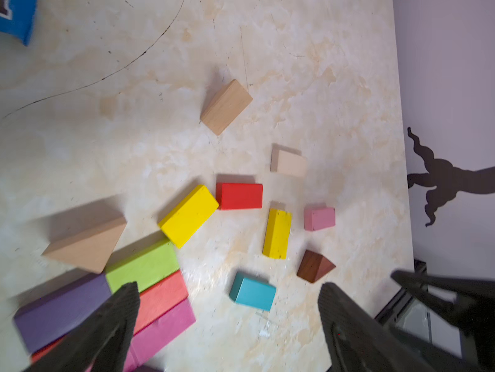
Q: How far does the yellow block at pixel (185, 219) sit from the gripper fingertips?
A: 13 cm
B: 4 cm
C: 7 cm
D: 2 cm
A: A: 13 cm
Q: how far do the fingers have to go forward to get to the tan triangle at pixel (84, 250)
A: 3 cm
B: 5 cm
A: B: 5 cm
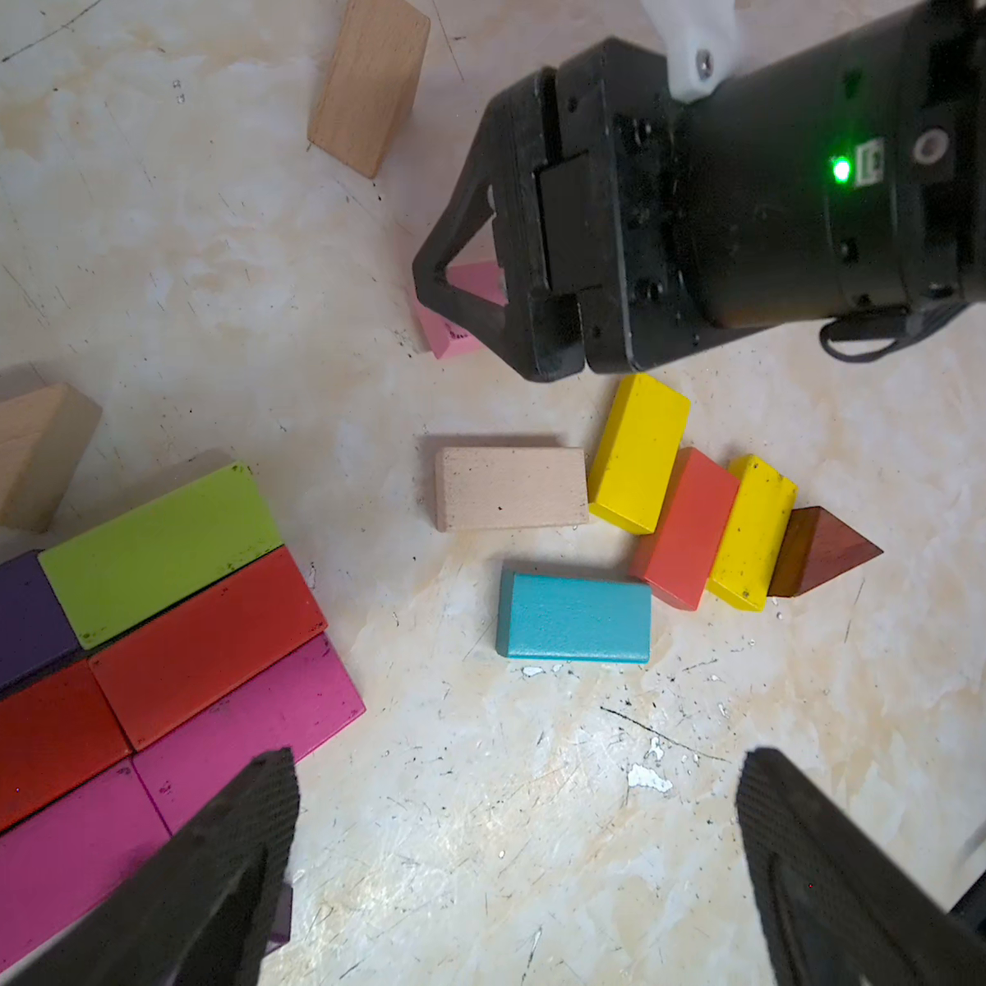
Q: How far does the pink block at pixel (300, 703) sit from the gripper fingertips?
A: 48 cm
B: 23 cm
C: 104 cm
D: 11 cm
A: D: 11 cm
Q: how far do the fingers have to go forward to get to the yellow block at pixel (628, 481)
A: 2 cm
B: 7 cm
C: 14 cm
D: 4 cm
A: C: 14 cm
